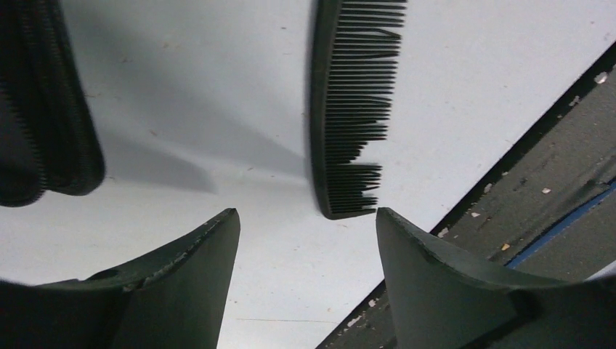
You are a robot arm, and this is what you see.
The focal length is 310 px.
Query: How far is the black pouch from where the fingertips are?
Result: The gap is 9.9 centimeters.
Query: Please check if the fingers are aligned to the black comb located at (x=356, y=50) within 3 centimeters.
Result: No
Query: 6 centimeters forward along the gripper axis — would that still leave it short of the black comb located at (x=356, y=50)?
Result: No
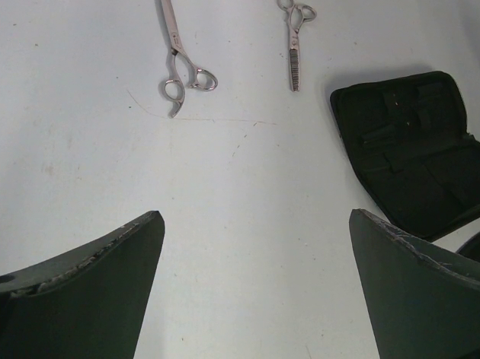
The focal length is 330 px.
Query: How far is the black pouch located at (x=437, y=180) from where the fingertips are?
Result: The gap is 34.6 centimeters.
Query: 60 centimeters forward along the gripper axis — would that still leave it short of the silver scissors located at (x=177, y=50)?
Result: No
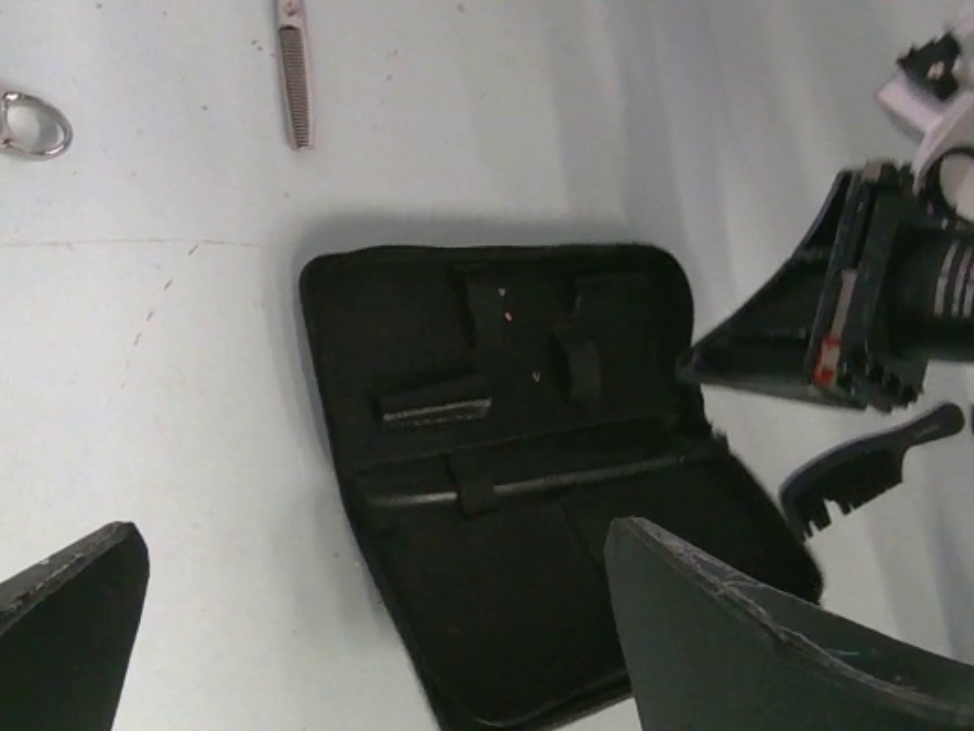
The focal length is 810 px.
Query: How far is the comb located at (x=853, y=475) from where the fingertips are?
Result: The gap is 43.6 centimeters.
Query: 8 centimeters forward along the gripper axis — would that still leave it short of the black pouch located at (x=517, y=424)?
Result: Yes
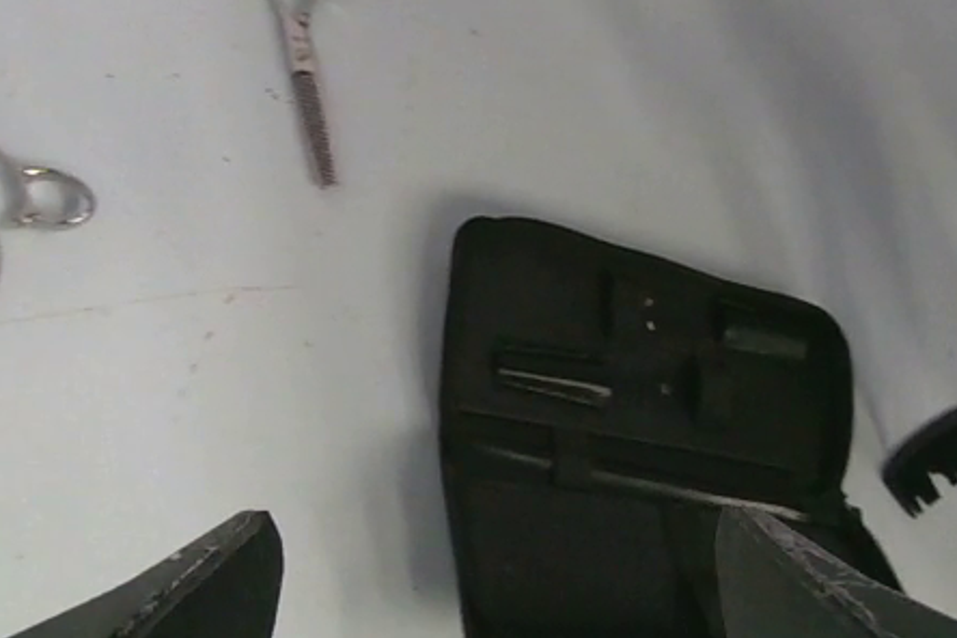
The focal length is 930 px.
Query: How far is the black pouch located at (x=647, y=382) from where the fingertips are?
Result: The gap is 29.2 centimeters.
